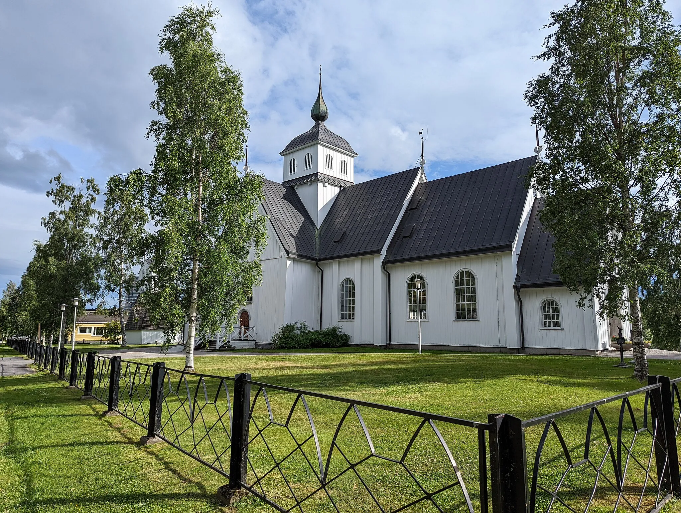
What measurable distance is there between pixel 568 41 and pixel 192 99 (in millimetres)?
10984

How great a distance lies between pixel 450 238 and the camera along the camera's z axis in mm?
20156

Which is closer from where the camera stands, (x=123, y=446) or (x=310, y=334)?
(x=123, y=446)

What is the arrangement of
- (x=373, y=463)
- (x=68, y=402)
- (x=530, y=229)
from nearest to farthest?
1. (x=373, y=463)
2. (x=68, y=402)
3. (x=530, y=229)

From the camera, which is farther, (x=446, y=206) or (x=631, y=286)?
(x=446, y=206)

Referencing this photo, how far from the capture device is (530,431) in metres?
5.72

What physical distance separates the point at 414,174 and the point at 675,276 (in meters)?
14.1

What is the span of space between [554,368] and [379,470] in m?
8.92

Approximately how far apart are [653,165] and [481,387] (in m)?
6.51

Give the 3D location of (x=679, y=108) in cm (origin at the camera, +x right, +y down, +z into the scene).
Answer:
(797, -348, 1032)

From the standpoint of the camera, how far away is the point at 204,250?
42.5 ft

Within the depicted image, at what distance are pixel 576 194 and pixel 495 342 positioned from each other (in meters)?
8.91

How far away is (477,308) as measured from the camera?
1895 centimetres

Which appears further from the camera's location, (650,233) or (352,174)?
(352,174)

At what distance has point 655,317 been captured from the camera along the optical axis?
1341 cm

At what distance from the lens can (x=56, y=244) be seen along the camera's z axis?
2759cm

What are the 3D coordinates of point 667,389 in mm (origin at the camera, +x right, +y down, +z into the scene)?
(2759, 1120, 3695)

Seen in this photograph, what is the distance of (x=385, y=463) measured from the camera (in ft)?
15.9

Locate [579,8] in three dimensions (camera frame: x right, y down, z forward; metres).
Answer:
(6.23, -6.48, 11.45)

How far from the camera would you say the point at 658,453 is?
12.5 feet

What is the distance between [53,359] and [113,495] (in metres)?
12.8

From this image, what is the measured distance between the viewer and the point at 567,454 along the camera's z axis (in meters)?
2.70

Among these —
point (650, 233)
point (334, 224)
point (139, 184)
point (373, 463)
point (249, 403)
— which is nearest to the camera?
point (249, 403)
